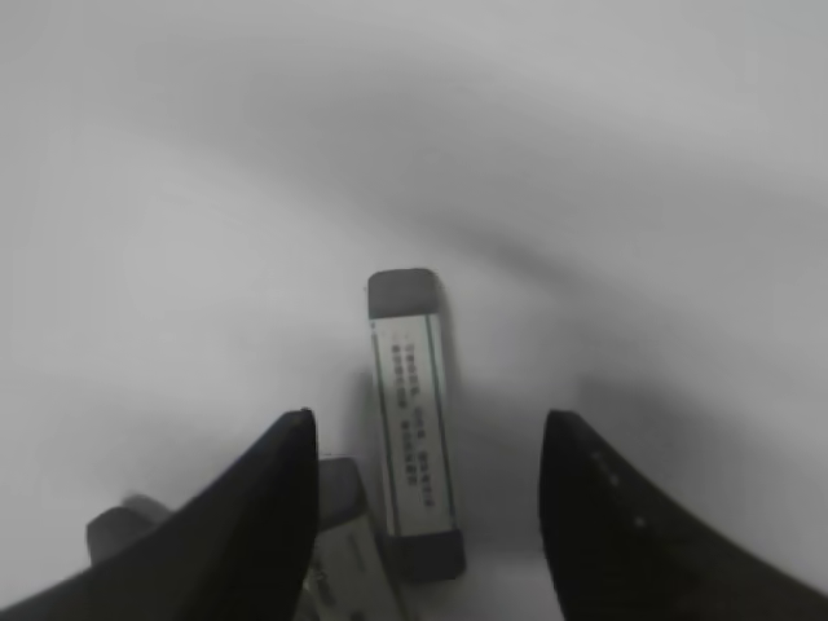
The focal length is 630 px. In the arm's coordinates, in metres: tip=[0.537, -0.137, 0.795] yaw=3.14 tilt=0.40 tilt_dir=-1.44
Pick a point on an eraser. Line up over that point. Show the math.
Eraser: at (414, 419)
Spot straight below the gripper: (430, 431)
Offset right in the picture ≈ -0.003 m
Offset up in the picture ≈ 0.002 m
Picture right, in the arm's axes = (cos(yaw), sin(yaw)) = (cos(3.14), sin(3.14)) = (-1.000, 0.002)
Picture up, in the arm's axes = (-sin(yaw), cos(yaw)) = (-0.002, -1.000)
Move = offset right × picture right + offset up × picture up = -0.003 × (-1.000, 0.002) + 0.002 × (-0.002, -1.000) = (0.003, -0.002) m
Target = tip + move = (0.537, -0.137) + (0.003, -0.002) = (0.540, -0.139) m
Length of the move = √(0.003² + (-0.002)²) = 0.004 m
Lined up to begin with (within 0.02 m)? 0.004 < 0.02, so yes
